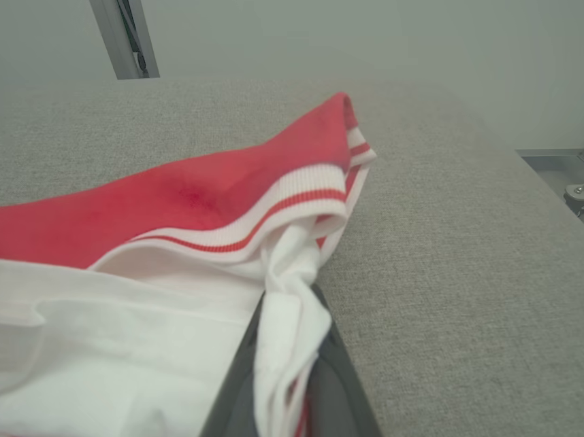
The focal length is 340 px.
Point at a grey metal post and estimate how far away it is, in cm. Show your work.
Pixel: (124, 33)
Opposite edges: (103, 39), (148, 28)
Size in pixels = √((148 − 103)² + (39 − 28)²) = 46 px
Real size ≈ 7.2 cm
Distance = focal length × real size / size in pixels = 340 × 7.2 / 46 = 53.2 cm
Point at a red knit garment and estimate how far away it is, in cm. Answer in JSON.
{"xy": [55, 224], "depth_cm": 15.7}
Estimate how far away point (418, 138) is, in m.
0.24
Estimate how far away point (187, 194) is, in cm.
16.6
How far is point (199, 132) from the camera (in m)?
0.23
